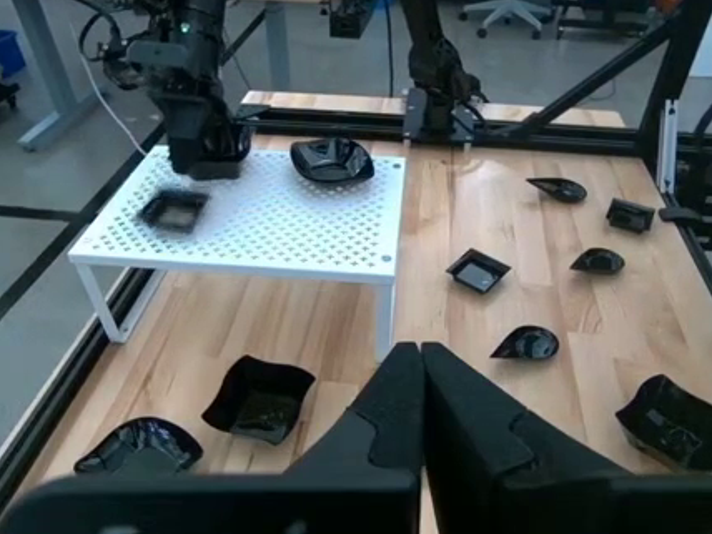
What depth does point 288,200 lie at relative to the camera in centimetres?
60.2

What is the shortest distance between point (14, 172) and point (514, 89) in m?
2.610

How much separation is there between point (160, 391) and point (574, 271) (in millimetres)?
533

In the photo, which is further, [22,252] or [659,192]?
[22,252]

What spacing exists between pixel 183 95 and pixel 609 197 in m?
0.652

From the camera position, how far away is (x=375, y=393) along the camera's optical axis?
0.261 feet

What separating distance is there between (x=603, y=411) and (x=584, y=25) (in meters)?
4.055

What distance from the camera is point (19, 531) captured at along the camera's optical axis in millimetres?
35

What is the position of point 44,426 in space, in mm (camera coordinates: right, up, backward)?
(-300, -154, -521)

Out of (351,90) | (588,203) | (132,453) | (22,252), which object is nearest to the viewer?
(132,453)

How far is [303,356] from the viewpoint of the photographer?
23.81 inches

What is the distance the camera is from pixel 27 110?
2.996 metres

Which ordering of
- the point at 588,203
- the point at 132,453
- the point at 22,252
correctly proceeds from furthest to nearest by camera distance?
the point at 22,252 > the point at 588,203 > the point at 132,453

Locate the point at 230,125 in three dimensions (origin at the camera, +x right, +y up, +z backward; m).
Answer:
(-0.141, 0.159, -0.614)

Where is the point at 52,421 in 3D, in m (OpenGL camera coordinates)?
(-0.298, -0.152, -0.533)

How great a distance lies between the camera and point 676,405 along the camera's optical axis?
50.9 centimetres

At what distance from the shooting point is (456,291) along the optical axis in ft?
2.237

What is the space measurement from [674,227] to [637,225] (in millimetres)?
66

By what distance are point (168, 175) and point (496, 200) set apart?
0.484 m

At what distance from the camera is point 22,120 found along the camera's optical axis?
2.911 metres

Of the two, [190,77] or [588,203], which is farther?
[588,203]

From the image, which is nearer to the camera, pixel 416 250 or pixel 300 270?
pixel 300 270

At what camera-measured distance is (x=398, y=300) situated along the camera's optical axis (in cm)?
67.3
